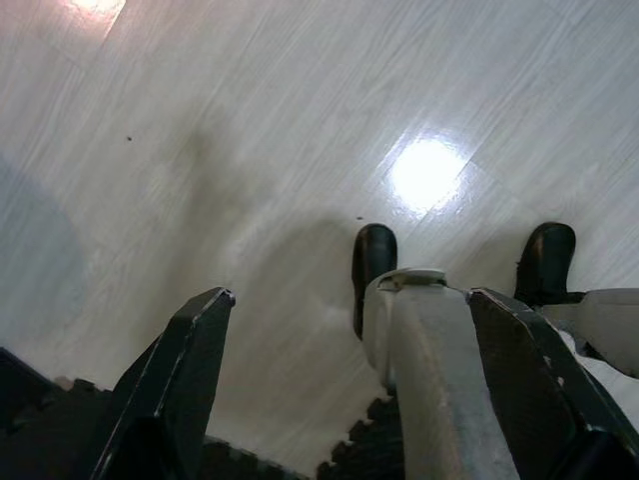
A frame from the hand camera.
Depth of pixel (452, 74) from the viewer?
Approximately 0.611 m.
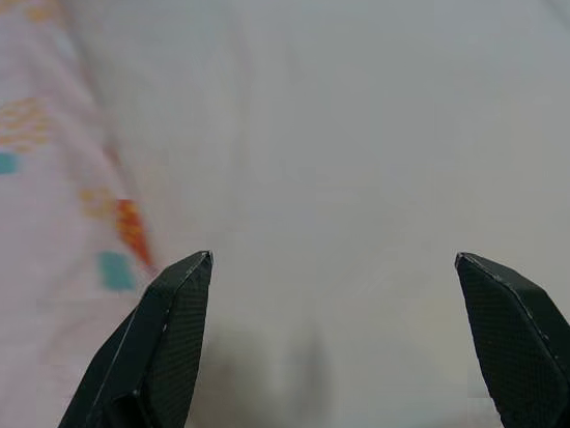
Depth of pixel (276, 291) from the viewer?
Approximately 0.330 m.
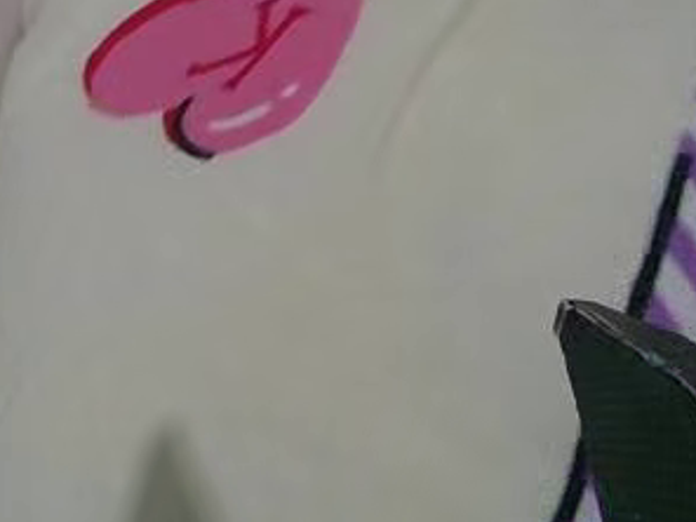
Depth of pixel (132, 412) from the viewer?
Approximately 0.151 m.
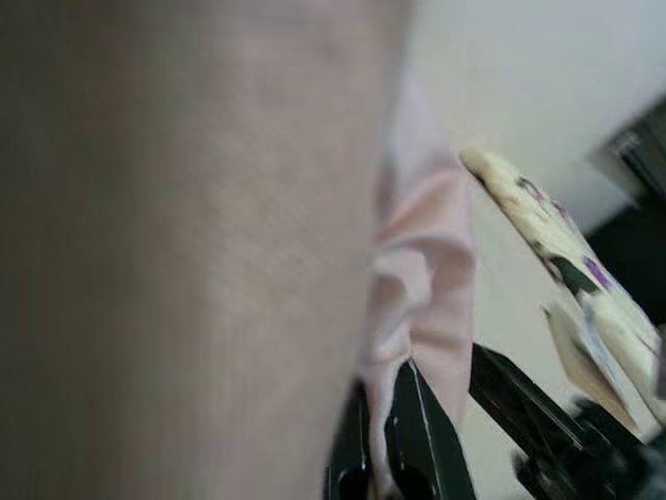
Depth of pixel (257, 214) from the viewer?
Approximately 0.064 m.
